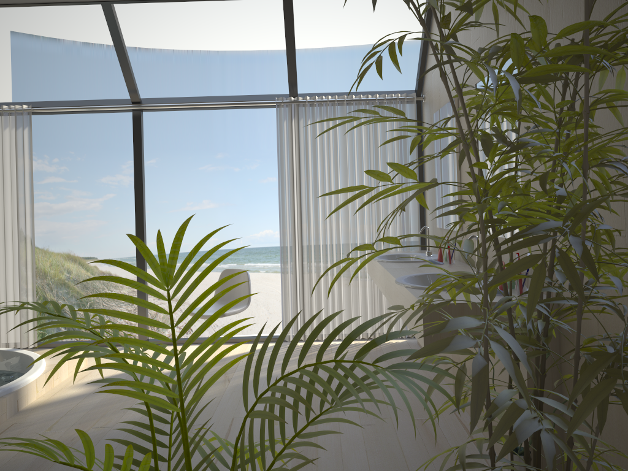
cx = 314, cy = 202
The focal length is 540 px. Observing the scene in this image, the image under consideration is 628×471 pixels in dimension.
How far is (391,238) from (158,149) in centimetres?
1442

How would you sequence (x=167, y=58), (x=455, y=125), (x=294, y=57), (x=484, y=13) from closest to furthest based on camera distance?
(x=484, y=13), (x=455, y=125), (x=294, y=57), (x=167, y=58)

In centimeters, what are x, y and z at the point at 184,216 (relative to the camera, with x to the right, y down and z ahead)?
(-351, 38, 1475)

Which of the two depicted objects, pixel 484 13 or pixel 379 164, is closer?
pixel 484 13

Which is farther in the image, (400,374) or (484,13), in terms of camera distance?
(484,13)

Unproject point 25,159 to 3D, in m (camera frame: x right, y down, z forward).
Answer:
(-2.46, -0.37, 4.62)

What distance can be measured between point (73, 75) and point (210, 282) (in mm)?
6388

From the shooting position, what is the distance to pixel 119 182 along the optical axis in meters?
14.2

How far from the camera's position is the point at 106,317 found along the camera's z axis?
14.0 m

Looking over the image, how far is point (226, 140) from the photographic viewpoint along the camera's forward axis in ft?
49.1

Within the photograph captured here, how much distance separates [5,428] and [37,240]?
11335mm

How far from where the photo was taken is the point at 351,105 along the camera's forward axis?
181 inches

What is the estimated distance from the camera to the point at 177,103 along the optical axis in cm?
472

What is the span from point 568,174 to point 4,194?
4819 mm

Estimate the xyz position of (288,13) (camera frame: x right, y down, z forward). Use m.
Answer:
(-0.20, -1.46, 4.19)

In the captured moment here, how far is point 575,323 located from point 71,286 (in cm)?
1366

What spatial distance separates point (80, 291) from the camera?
44.9 feet

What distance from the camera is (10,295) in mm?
4629

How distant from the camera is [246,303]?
4.27m

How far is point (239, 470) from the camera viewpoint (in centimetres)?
242

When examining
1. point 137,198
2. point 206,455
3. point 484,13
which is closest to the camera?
point 206,455

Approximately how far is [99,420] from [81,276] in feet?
38.3
